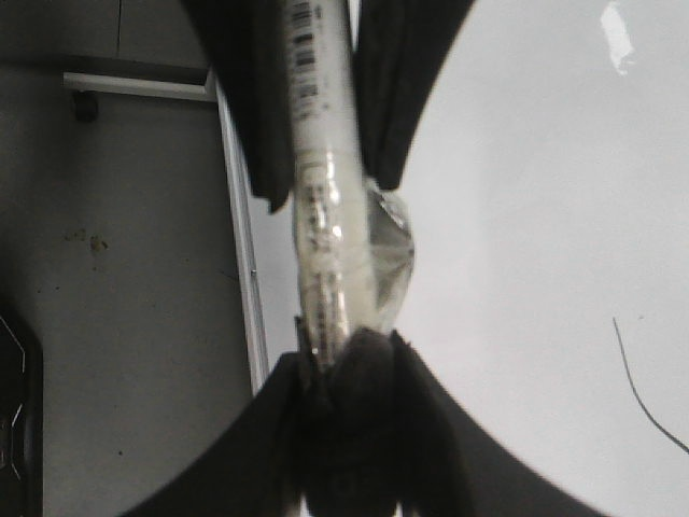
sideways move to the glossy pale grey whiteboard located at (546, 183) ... right 11 centimetres
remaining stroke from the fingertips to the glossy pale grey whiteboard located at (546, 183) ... 20 centimetres
